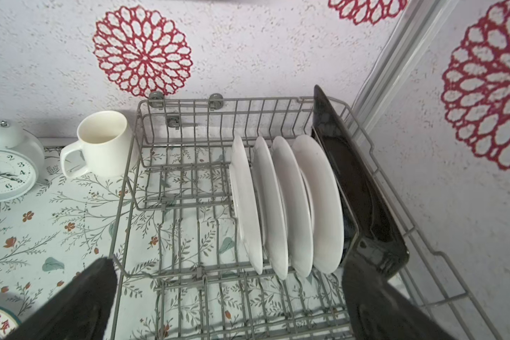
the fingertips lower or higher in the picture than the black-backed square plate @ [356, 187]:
Lower
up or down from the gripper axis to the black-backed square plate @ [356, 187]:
Down
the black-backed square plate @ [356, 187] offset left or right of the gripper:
Right: 13 cm
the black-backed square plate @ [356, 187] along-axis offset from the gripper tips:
14 cm
